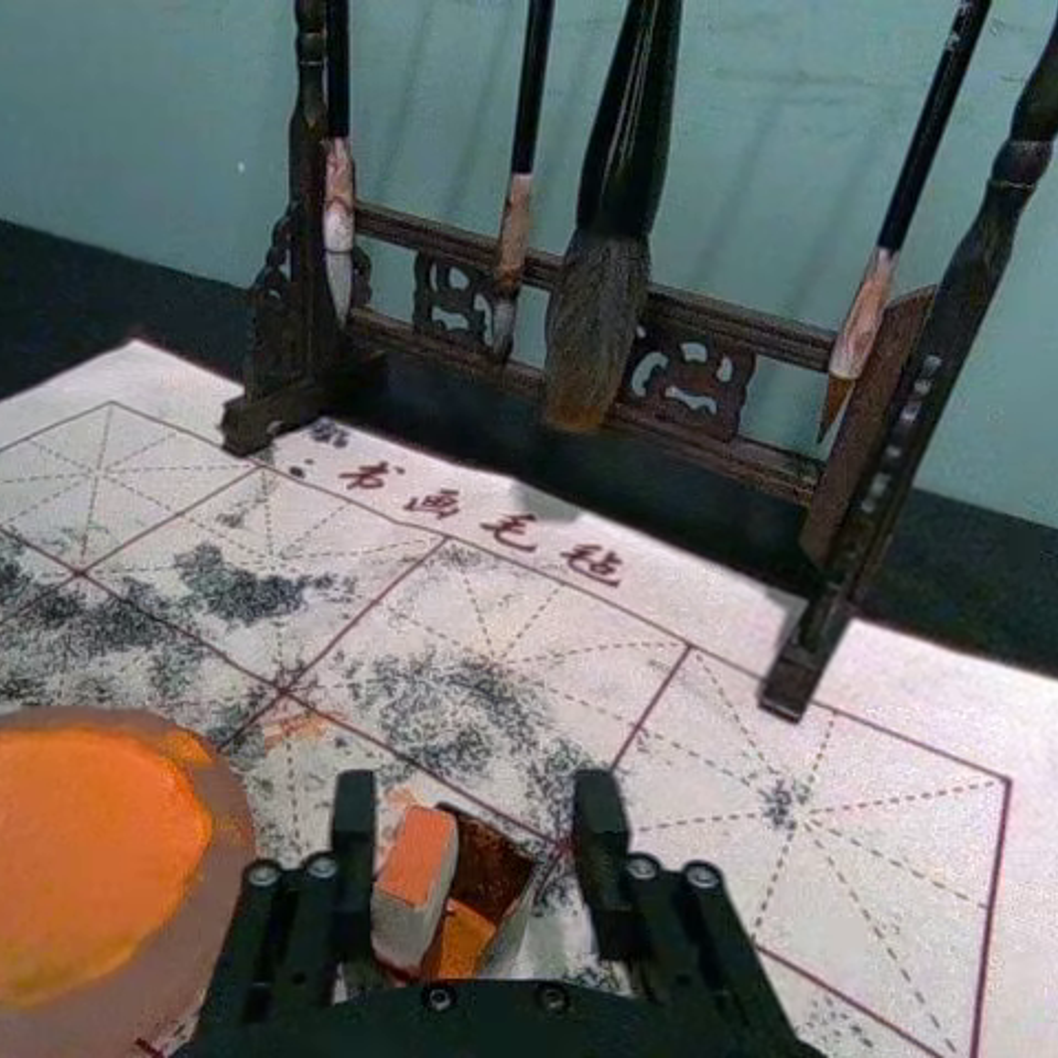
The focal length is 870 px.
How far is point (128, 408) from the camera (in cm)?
42.3
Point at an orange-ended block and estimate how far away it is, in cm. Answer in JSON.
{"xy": [413, 882], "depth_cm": 14.9}
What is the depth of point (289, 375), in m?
0.40
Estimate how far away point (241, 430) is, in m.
0.39
